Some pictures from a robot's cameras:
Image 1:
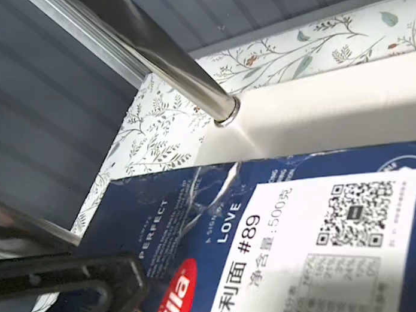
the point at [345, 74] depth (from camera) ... 29.1 centimetres.
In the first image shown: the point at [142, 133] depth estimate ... 62.1 centimetres.
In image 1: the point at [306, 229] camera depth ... 10.4 centimetres.
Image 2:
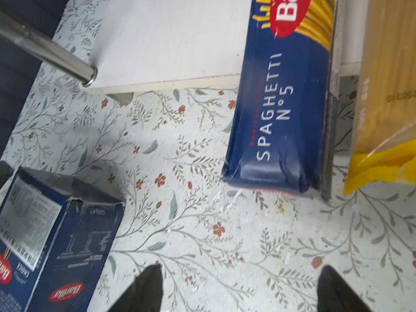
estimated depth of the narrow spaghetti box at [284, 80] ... 14.7 centimetres.
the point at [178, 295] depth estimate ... 27.1 centimetres.
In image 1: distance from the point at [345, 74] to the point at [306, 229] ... 21.7 centimetres.
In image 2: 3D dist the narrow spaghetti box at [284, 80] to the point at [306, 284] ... 16.5 centimetres.
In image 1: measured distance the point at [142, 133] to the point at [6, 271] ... 50.2 centimetres.
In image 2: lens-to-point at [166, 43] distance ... 29.0 centimetres.
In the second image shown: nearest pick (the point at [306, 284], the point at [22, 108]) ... The point at [306, 284].
